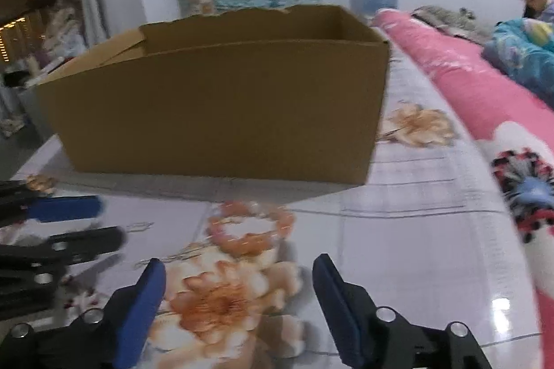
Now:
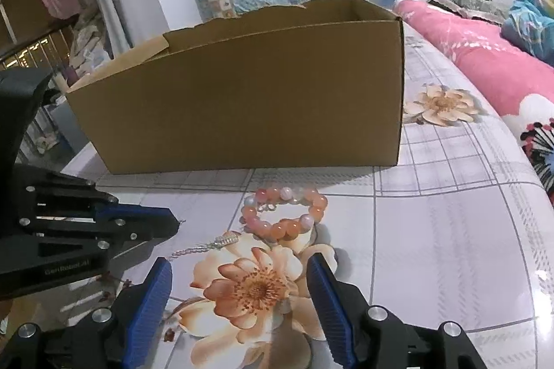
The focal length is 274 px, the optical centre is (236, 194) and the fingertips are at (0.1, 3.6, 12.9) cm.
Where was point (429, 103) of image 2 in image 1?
[403, 121]
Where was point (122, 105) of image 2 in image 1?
[91, 105]
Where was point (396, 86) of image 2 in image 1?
[376, 112]
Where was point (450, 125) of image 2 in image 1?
[423, 146]
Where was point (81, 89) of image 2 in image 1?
[49, 83]
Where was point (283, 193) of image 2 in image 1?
[250, 206]
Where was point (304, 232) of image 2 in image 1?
[270, 248]
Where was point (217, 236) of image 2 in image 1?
[182, 247]
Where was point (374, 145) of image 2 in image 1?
[346, 163]
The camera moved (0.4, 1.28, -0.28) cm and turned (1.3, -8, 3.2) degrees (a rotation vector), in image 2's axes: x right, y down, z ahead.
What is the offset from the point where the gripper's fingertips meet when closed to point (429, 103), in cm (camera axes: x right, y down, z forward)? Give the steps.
Match in image 1: (403, 121)
Lens distortion: too large to triangulate
Depth by eye: about 22.1 cm
Right of the camera: about 20.0 cm
Down from the camera: about -9.5 cm
Offset = (right, down, depth) - fingertips = (20.0, -9.5, 22.1) - (0.1, 3.6, 12.9) = (19.9, -13.1, 9.2) cm
Is that point where the fingertips would close? no
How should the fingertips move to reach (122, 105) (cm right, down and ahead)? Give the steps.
Match in image 1: (91, 105)
Lens distortion: too large to triangulate
Depth by eye: about 21.6 cm
Right of the camera: about -10.0 cm
Down from the camera: about -7.8 cm
Offset = (right, down, depth) - fingertips = (-10.0, -7.8, 21.6) - (0.1, 3.6, 12.9) = (-10.1, -11.4, 8.7) cm
Is that point where the fingertips would close? no
